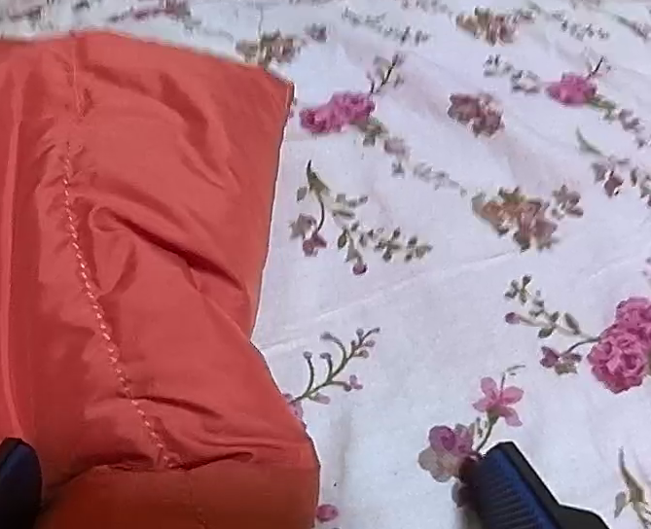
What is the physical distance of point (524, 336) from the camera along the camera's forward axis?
13.9cm

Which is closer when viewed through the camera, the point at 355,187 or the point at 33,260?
the point at 33,260

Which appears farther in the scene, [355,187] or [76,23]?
[76,23]

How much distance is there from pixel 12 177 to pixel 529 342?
0.416ft

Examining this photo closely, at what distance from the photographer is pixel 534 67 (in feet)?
0.734

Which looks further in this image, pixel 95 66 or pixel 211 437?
pixel 95 66

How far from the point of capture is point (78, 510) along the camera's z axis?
0.287 feet

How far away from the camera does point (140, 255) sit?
0.114 metres

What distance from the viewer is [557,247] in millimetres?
159

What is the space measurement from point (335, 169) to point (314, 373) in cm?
7.0

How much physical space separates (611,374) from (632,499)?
0.032 m

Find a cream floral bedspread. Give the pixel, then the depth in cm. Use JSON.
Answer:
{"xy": [646, 227], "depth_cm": 16.4}

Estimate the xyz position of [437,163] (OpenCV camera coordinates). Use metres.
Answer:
(0.035, -0.031, 0.181)

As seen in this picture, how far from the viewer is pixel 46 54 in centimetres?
14.2

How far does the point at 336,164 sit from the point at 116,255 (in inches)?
3.38

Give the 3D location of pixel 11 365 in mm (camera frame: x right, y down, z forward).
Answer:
(-61, 20, 105)

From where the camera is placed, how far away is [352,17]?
243 mm

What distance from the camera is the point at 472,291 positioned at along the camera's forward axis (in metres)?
0.149
